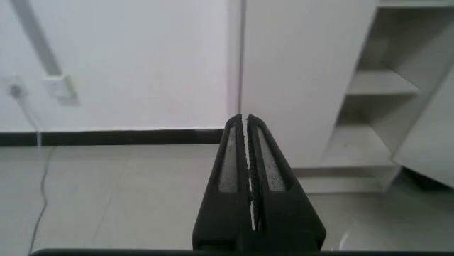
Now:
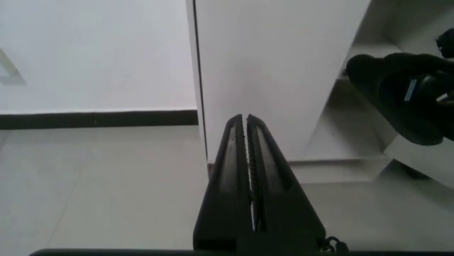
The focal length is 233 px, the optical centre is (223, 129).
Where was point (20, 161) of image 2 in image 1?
[65, 173]
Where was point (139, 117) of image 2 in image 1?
[171, 135]
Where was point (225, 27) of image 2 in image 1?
[265, 50]
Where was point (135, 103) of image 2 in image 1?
[169, 122]
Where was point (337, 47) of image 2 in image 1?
[347, 65]
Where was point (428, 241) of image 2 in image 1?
[444, 246]
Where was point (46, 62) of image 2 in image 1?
[101, 86]
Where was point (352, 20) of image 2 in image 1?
[358, 46]
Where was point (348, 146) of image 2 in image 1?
[359, 156]
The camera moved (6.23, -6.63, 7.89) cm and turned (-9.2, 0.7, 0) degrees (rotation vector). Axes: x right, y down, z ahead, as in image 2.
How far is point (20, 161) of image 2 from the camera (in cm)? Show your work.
Match in image 1: (65, 173)
Lens distortion: small
Corrected for the turn = (65, 173) rotated by (9.2, -0.7, 0) degrees = (64, 135)
Parallax in x = 64 - 20 = 44 px
Pixels from centre = 64 - 223 = -159 px
Depth = (focal length × move right - pixels from centre × move ahead) / parallax = (233 × 6.23 - (-159) × 7.89) / 44 = (1451.59 - (-1254.51)) / 44 = 2706.1 / 44 = 61.5 cm
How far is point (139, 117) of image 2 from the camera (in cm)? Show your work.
Match in image 1: (171, 135)
Lens distortion: small
Corrected for the turn = (171, 135) rotated by (9.2, -0.7, 0) degrees = (168, 97)
Parallax in x = 168 - 139 = 29 px
Pixels from centre = 168 - 223 = -55 px
Depth = (focal length × move right - pixels from centre × move ahead) / parallax = (233 × 6.23 - (-55) × 7.89) / 29 = (1451.59 - (-433.95)) / 29 = 1885.54 / 29 = 65.0 cm
